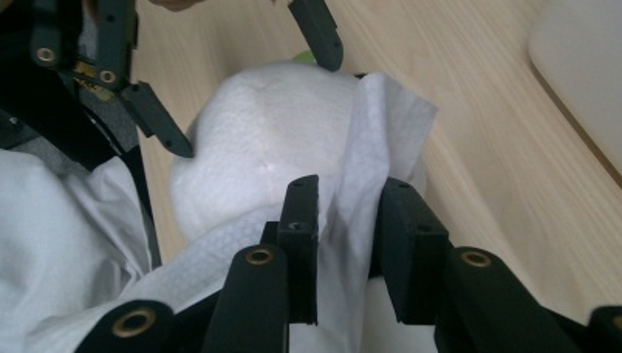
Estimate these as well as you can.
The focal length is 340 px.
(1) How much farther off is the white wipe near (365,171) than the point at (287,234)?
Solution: 2.6 cm
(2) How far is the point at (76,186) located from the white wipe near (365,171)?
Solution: 37.5 cm
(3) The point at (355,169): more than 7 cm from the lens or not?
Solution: yes
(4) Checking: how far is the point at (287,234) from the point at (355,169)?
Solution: 3.6 cm
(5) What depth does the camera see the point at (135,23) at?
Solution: 14.7 cm
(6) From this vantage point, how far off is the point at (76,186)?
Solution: 36.1 cm
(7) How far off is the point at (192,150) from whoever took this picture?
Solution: 16.4 cm
